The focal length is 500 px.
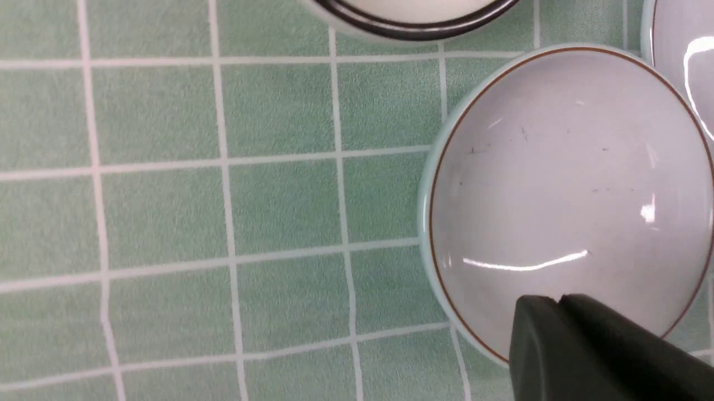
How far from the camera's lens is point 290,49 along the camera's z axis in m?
0.214

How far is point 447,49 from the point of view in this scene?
23.1 cm

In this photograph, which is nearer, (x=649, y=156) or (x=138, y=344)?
(x=138, y=344)

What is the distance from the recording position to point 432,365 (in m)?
0.237

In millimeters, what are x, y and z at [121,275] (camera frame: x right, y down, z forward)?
(-95, 28, 204)

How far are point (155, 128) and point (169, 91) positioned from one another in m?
0.016

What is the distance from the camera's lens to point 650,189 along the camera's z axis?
25.6 centimetres

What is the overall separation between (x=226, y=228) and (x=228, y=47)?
0.075 metres

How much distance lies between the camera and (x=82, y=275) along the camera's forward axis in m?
0.200

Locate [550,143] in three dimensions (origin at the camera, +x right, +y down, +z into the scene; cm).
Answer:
(9.3, -3.1, 24.6)

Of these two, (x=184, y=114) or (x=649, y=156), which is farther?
(x=649, y=156)

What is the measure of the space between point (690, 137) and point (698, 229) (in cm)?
5.0

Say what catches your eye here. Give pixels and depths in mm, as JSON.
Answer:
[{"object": "bowl", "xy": [564, 184], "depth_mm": 249}]

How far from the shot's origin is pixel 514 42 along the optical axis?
0.238 m

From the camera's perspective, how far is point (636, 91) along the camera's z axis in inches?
9.31

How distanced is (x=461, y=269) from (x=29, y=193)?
18.2 centimetres

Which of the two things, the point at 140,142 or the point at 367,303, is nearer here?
the point at 140,142

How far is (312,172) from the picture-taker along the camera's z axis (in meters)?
0.219
